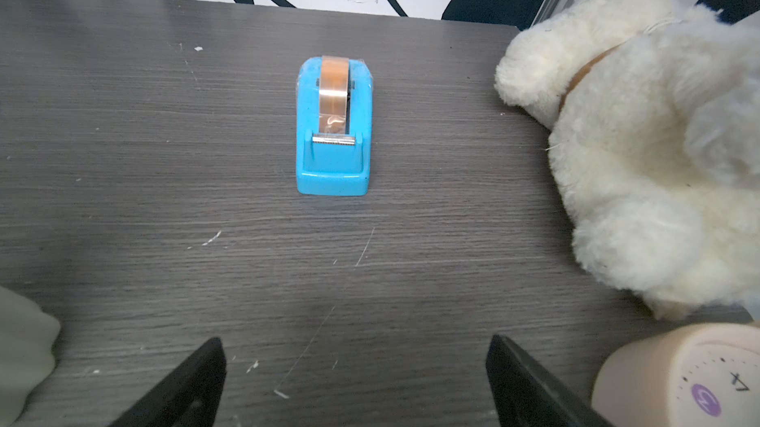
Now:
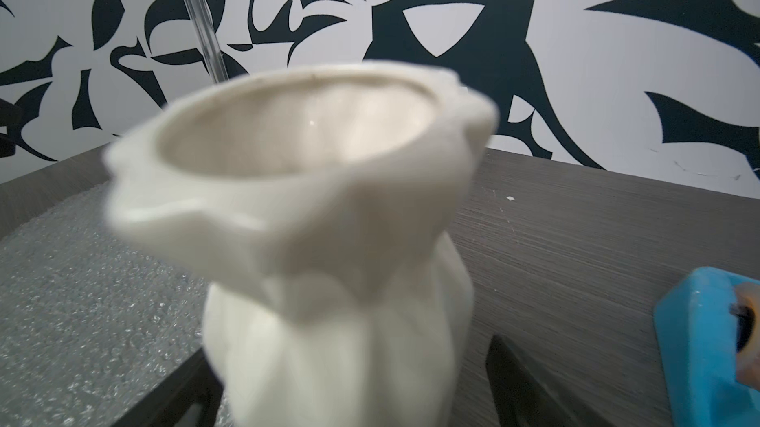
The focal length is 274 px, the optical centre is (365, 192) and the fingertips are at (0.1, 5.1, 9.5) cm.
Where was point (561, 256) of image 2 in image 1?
[240, 90]
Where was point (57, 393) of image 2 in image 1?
out of view
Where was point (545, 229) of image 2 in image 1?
[229, 70]
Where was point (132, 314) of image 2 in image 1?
out of view
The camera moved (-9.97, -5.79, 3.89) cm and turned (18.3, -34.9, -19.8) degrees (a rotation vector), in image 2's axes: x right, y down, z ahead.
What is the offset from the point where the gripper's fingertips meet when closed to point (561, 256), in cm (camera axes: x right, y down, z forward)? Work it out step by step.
Same point in image 1: (240, 90)
Lens distortion: small
With the camera's turn undone = (240, 90) rotated by (-18.3, 34.9, 19.8) degrees = (438, 181)
Parallax in x = 438 - 561 = -123 px
Pixels from centre = 438 - 365 = 73 px
Depth = (focal length * move right - pixels from centre * move ahead) / parallax = (274 * (-9.97) - 73 * 3.89) / (-123) = (-2731.78 - 283.97) / (-123) = -3015.75 / (-123) = 24.5 cm
Right of the camera ~ 17.6 cm
Down from the camera ~ 5.3 cm
Offset = (right, down, depth) - fingertips = (17.6, 5.3, 24.5) - (0.1, 5.1, 9.5) = (17.5, 0.2, 15.0) cm
Between the fingers? no
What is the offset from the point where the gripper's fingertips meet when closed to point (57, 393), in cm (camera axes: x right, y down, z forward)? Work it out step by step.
Same point in image 1: out of view, so can't triangulate
Estimated depth ~ 18.5 cm
Right of the camera ~ -20.9 cm
Down from the camera ~ 12.7 cm
Offset = (right, down, depth) - fingertips = (-20.9, 12.7, 18.5) - (0.1, 5.1, 9.5) = (-21.0, 7.6, 9.0) cm
Between the fingers? no
